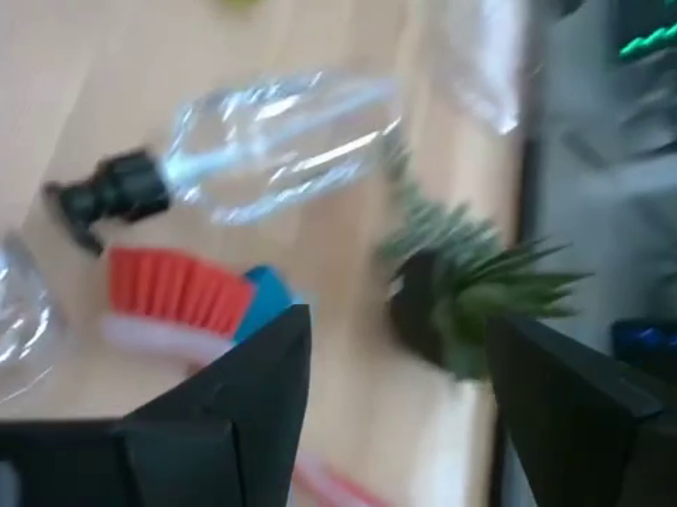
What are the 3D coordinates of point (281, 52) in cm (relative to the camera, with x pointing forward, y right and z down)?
(30.9, -3.9, -13.7)

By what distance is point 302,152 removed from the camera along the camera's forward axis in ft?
1.012

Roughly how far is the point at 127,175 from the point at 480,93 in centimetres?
38.3

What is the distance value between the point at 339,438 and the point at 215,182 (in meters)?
0.179

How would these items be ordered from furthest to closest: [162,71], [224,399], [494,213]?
[494,213], [162,71], [224,399]

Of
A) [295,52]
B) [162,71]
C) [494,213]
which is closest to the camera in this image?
[162,71]

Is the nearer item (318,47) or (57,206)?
(57,206)

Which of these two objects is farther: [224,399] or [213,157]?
[213,157]

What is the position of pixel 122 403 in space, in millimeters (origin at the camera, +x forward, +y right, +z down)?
(215, -102, 71)

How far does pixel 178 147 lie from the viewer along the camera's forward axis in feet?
0.829

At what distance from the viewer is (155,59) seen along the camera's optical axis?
25.2 centimetres

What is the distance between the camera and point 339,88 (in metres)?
0.341

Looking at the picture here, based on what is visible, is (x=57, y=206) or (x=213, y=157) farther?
(x=213, y=157)

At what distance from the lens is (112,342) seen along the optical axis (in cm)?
21.6

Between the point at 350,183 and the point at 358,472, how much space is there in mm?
200

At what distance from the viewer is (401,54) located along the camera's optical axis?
15.50 inches

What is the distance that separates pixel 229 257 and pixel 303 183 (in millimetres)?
77

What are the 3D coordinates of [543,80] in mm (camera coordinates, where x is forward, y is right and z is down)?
(564, 259, -218)

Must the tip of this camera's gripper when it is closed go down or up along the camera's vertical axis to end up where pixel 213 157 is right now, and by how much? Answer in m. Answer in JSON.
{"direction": "up", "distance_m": 0.075}

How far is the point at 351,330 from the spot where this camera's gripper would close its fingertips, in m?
0.205

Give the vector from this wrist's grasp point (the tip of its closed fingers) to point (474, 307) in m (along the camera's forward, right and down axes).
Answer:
(0.154, 0.067, 0.013)

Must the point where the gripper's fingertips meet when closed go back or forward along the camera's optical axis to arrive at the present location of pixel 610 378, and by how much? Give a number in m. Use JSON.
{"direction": "back", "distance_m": 0.041}

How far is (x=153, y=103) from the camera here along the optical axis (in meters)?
0.248

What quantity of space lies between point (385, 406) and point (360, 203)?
0.148 metres

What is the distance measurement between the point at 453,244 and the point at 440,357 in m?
0.074

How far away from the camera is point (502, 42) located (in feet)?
1.683

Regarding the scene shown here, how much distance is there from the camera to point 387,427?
31.9 centimetres
